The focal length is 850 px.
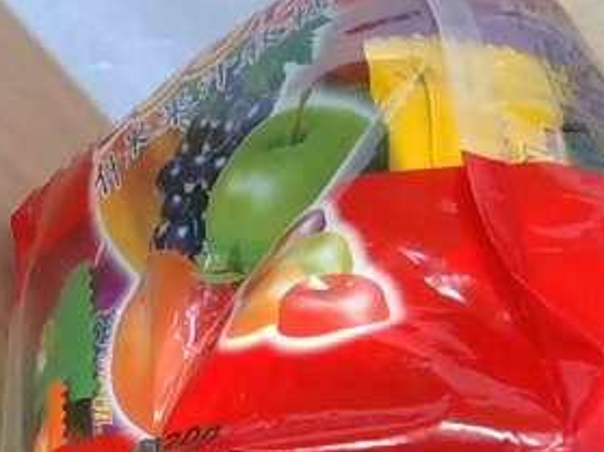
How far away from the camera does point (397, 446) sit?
0.335ft

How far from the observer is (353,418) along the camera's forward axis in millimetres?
106

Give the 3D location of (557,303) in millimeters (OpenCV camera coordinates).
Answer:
(32, 10, 112)

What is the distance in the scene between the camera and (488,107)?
0.137m

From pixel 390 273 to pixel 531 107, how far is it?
38 mm

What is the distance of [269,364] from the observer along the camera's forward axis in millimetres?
116

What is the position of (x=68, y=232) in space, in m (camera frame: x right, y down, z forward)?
(-0.053, 0.001, 0.191)

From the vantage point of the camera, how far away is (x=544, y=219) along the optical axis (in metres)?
0.122

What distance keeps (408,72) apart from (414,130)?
0.044ft

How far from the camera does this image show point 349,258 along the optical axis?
123 millimetres

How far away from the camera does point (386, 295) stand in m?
0.116

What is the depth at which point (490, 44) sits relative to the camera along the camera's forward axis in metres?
0.148

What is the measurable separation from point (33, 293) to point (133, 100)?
0.805 ft

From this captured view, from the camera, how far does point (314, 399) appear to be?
0.109 meters

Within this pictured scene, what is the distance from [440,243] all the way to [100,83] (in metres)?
0.327

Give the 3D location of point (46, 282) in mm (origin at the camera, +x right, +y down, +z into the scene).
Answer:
(-58, 13, 190)
